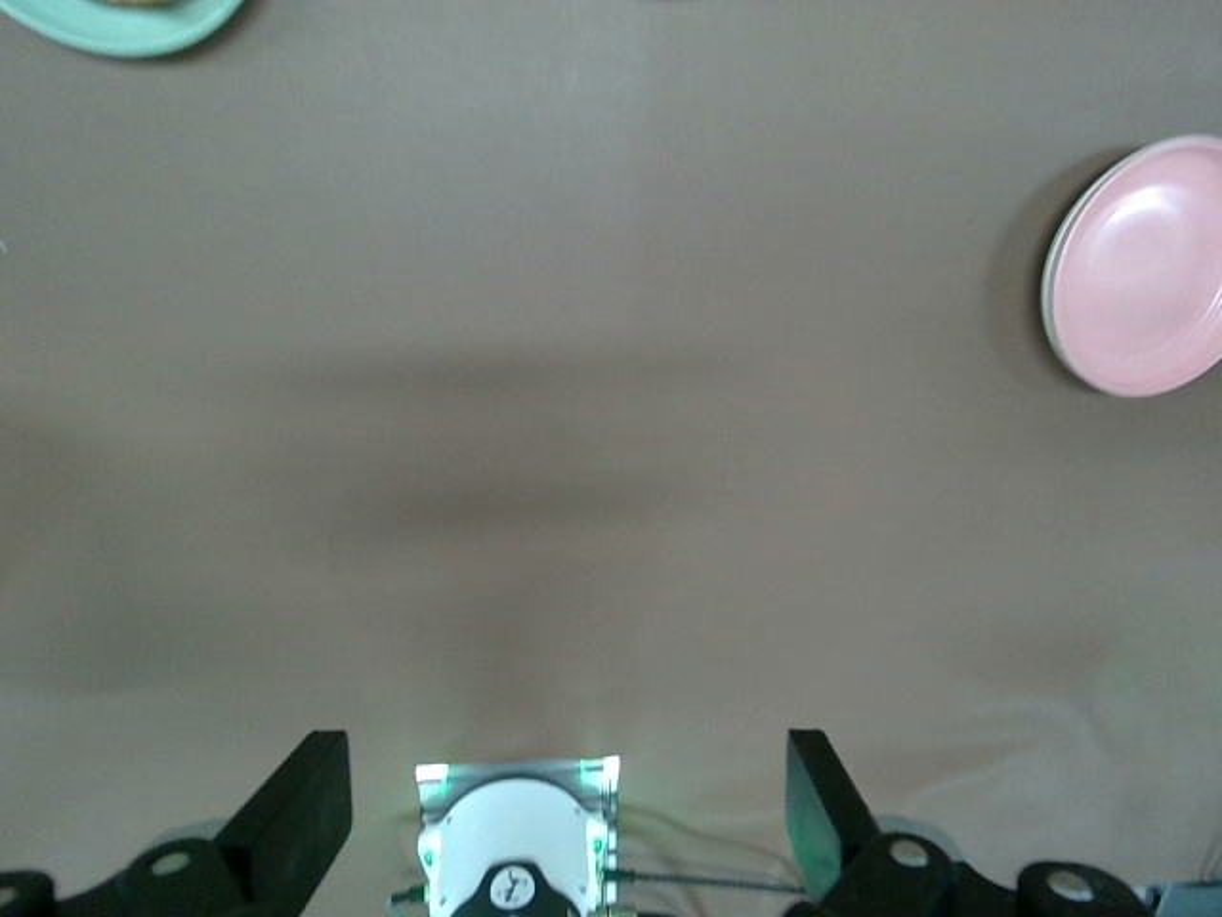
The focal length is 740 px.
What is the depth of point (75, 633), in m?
0.606
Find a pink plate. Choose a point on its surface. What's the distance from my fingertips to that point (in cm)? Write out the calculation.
Where the fingertips would meet: pixel (570, 746), depth ≈ 16.4 cm
Pink plate: pixel (1140, 268), depth ≈ 60.0 cm
Ahead = object depth - fingertip depth = 60.0 - 16.4 = 43.6 cm
Right of the fingertips ≈ 43.9 cm
Down from the fingertips ≈ -22.5 cm
Distance = √(ahead² + right² + down²) = √(43.6² + 43.9² + (-22.5)²) = 65.8 cm
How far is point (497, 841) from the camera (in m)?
0.667
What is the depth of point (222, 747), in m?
0.663
